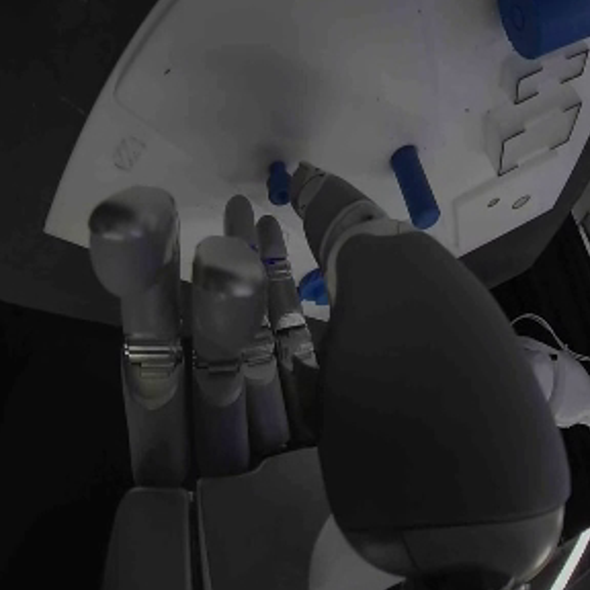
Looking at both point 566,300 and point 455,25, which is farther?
point 566,300

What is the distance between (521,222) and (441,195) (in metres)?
0.197

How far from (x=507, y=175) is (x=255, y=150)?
210 mm

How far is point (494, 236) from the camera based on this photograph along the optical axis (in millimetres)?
295

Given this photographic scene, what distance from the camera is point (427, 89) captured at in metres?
0.106

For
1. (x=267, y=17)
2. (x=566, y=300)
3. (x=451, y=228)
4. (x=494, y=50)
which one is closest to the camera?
(x=267, y=17)

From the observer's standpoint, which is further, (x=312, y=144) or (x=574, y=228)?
(x=574, y=228)

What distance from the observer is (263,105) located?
0.103 meters

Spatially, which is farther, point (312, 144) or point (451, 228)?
point (451, 228)

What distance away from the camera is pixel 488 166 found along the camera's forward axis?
17.6cm

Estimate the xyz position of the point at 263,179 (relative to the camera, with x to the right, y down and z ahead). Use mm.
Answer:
(-17, -48, 141)

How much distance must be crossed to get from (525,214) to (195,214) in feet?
1.181

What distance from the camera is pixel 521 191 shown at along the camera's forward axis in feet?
0.675

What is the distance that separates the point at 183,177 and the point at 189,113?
37 millimetres

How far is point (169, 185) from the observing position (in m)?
0.135

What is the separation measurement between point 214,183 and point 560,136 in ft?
0.764

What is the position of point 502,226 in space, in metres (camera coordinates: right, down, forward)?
(0.255, -0.068, 0.274)

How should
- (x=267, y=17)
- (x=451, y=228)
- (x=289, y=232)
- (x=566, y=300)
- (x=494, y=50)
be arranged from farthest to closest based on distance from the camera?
(x=566, y=300) → (x=451, y=228) → (x=289, y=232) → (x=494, y=50) → (x=267, y=17)

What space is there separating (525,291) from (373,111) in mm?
1397

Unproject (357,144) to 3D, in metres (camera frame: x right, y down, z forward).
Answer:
(0.031, -0.063, 0.132)

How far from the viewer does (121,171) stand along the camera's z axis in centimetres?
12.2

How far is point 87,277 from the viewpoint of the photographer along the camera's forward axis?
0.197 m

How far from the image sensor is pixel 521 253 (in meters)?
0.410
